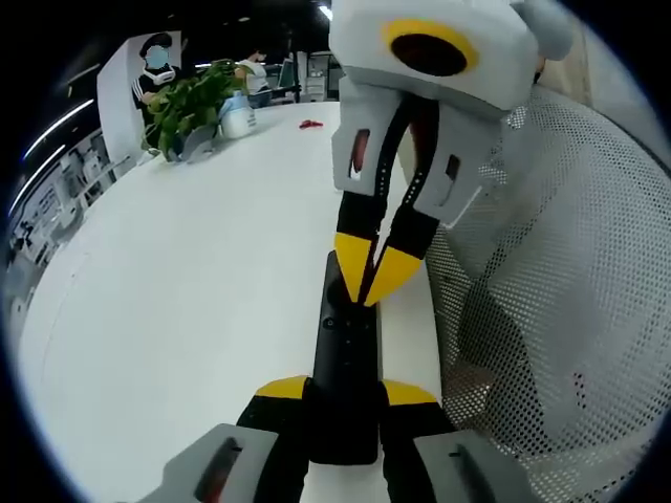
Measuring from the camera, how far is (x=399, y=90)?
76 millimetres

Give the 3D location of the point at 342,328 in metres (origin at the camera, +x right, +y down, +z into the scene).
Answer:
(-0.003, 0.035, 0.132)

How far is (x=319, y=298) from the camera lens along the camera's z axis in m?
0.164

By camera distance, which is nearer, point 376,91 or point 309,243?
point 376,91

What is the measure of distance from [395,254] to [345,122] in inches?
2.85

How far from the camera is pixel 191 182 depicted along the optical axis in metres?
0.320

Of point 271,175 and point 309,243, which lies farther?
point 271,175

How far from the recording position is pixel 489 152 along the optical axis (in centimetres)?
7.8

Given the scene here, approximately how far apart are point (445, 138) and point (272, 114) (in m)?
1.074

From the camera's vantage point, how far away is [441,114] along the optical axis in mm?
77

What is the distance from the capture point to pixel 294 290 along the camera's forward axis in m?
0.168

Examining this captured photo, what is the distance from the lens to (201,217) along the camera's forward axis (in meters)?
0.237

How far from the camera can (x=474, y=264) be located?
0.552 ft

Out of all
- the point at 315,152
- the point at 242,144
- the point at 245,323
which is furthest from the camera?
the point at 242,144

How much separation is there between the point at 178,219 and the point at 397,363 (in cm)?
31.7

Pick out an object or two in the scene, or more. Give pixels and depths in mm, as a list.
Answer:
- white tabletop [178, 283]: 167 mm

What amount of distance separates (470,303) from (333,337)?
0.112 meters

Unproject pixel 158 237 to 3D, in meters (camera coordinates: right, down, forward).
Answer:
(-0.252, -0.045, 0.214)
